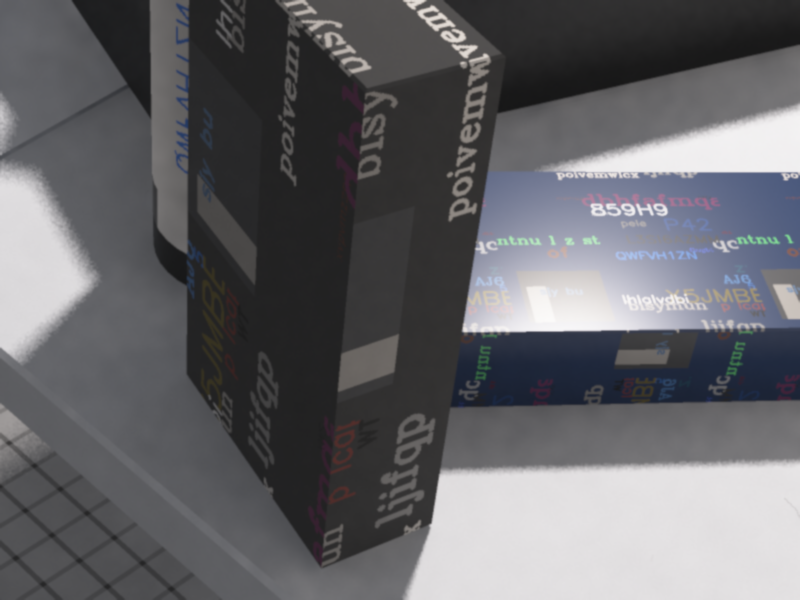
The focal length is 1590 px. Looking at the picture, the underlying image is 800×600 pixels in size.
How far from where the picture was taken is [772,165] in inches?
26.09

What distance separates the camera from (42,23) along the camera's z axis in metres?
0.69

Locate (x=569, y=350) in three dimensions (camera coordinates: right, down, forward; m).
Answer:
(0.056, 0.017, 0.524)

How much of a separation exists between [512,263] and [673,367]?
0.212 ft

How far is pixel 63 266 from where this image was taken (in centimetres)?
57.3

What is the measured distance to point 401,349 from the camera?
43.3 centimetres

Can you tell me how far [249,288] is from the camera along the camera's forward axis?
464mm

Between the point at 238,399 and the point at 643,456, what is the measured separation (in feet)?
0.45

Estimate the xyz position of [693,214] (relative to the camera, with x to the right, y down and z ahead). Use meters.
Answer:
(0.106, -0.031, 0.574)

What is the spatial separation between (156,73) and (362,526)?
167mm

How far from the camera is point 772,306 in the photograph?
0.54 m

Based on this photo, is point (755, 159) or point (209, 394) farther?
point (755, 159)

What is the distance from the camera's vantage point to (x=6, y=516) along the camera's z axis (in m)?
1.33

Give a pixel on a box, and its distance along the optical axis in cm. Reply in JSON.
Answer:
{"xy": [335, 247], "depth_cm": 40.5}

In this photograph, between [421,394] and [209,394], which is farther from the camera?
[209,394]

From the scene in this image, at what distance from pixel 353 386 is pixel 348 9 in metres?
0.10

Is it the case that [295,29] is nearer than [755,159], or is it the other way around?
[295,29]

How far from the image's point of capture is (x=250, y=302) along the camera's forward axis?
1.530ft
